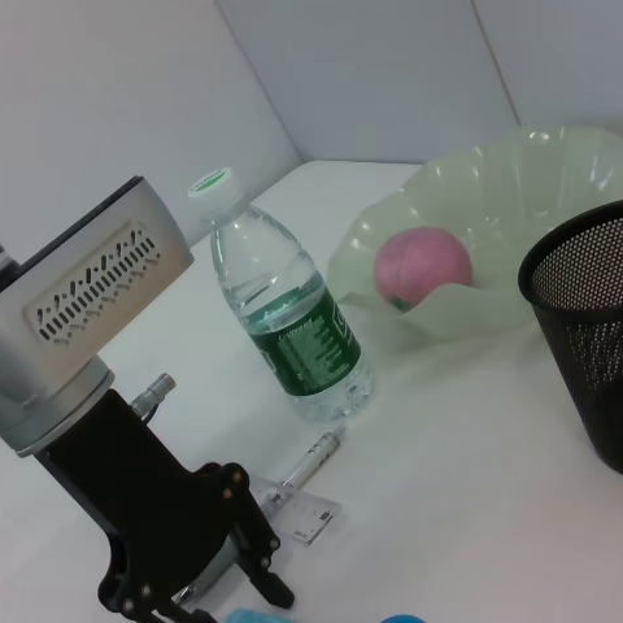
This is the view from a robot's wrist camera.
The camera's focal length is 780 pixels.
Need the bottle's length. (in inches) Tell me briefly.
About 7.2 inches, I think.
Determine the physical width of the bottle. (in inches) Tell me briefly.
About 2.3 inches, judging by the image.
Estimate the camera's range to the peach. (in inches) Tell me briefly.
About 20.9 inches.
